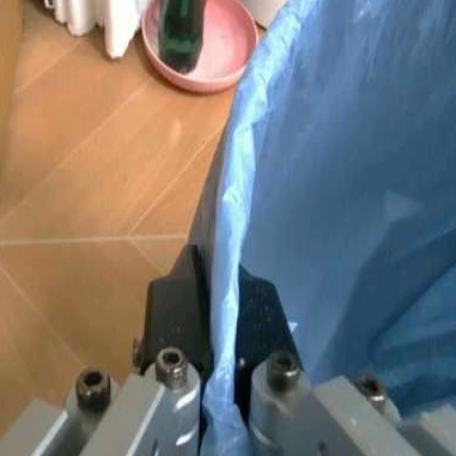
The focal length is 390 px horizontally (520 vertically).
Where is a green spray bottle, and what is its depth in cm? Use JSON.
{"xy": [183, 17], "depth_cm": 62.7}
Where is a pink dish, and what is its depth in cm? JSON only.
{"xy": [206, 53], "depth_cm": 69.9}
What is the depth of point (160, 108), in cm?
65.2
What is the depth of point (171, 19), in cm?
63.7
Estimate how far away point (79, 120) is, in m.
0.627
